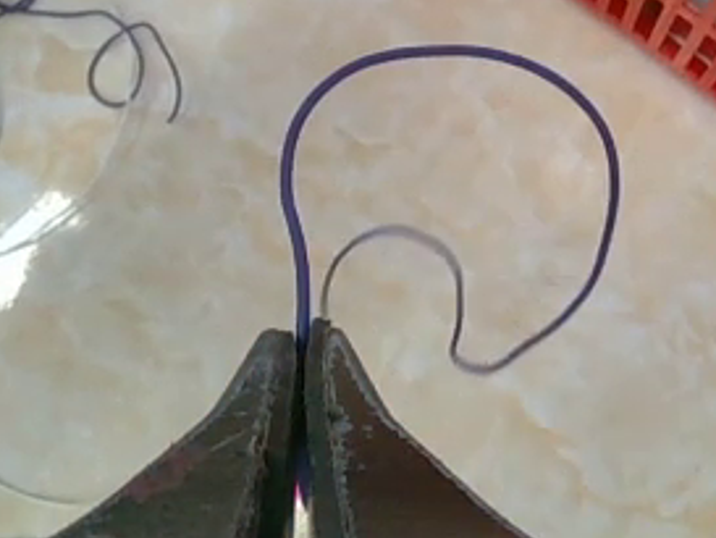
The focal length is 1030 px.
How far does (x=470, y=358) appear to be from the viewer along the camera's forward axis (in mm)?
448

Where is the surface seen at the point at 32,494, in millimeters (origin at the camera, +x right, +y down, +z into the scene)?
(-139, 96, 442)

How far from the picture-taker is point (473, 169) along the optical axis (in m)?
0.467

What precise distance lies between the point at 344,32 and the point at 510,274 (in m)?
0.139

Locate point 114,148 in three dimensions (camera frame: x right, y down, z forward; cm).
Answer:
(-11.4, -5.7, 47.6)

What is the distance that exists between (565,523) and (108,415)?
0.651 ft

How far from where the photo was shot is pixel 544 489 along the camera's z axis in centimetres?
43.5

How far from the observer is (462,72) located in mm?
478

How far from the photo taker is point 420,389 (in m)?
0.446

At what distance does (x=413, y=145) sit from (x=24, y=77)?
189 mm

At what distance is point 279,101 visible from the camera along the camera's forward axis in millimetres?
478

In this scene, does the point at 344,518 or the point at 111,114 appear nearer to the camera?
the point at 344,518

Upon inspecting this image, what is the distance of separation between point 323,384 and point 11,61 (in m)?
0.419

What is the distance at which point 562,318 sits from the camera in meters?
0.450

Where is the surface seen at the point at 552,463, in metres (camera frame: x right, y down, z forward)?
(0.081, 0.081, 0.437)

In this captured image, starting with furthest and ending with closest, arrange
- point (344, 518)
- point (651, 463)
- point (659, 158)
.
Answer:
point (659, 158)
point (651, 463)
point (344, 518)

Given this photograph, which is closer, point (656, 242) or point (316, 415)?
point (316, 415)

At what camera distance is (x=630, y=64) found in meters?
0.475

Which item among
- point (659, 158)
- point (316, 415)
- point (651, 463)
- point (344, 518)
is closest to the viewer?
point (344, 518)

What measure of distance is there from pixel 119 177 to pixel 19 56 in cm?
8.2

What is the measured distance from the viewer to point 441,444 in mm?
440

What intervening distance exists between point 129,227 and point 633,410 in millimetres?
235

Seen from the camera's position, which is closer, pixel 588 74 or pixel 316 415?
pixel 316 415
